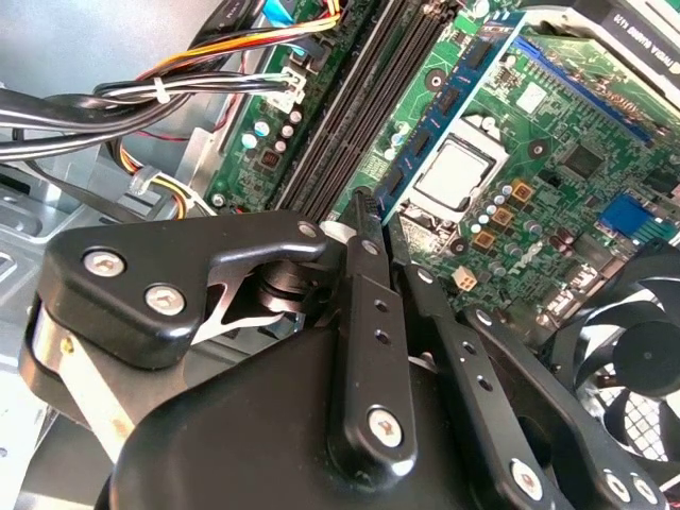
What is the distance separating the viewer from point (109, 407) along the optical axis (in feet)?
0.219

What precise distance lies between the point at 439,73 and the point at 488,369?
0.176 m

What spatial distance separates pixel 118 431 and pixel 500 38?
156 millimetres

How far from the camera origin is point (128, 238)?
0.081 m

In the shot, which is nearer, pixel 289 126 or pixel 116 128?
pixel 116 128

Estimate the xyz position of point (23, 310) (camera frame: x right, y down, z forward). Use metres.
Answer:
(-0.102, 0.019, 0.134)

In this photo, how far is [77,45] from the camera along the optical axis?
21.7 cm

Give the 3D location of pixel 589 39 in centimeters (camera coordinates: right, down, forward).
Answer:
(9.1, -7.7, 15.1)

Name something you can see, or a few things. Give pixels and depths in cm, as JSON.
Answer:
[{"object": "fan", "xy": [638, 350], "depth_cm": 20.3}, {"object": "ram", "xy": [441, 105], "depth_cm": 15.9}]

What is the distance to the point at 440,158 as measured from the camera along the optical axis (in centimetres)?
23.6

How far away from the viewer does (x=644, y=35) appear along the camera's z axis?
0.495 ft

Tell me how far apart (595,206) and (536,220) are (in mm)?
38

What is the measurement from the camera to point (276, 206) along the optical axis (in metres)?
0.232

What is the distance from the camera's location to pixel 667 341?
19.2 centimetres

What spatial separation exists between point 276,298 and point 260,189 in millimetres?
146

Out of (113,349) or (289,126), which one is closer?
(113,349)

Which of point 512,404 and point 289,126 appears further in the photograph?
point 289,126

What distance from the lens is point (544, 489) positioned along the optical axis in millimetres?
67
